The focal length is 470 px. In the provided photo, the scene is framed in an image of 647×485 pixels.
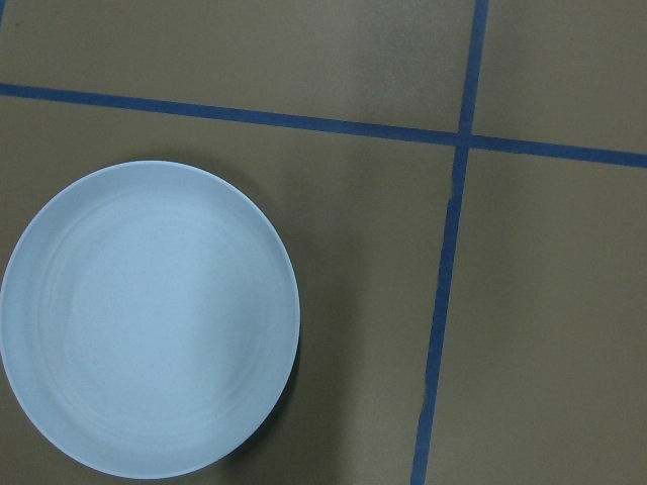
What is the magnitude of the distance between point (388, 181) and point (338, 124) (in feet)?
0.194

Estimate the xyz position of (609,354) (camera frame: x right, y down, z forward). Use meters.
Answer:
(0.202, 0.081, 0.332)

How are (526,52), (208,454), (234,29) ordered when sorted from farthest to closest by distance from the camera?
(234,29)
(526,52)
(208,454)

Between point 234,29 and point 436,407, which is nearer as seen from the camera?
point 436,407

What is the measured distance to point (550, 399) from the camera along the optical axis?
0.333 m

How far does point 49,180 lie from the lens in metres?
0.382

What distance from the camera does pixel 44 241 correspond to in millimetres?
354

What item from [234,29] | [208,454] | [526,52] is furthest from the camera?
[234,29]

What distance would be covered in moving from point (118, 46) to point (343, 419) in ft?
1.136

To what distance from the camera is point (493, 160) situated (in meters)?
0.348

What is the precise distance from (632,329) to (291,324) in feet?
0.796

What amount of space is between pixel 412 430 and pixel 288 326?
0.119m

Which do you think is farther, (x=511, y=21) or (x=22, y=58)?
(x=22, y=58)

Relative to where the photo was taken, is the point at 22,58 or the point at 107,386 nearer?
the point at 107,386

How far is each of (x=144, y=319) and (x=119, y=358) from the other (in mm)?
34

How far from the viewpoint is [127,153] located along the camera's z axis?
14.86 inches

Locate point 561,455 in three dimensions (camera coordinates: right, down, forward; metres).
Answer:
(0.168, 0.152, 0.330)

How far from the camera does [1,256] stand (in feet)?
1.255

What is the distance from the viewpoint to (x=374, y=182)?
1.167 feet

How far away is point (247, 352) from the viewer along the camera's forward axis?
1.141 ft

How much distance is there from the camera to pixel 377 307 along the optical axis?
0.350 meters

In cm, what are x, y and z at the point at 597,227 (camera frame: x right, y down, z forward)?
(19.8, -1.0, 33.8)

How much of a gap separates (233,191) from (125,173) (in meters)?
0.084
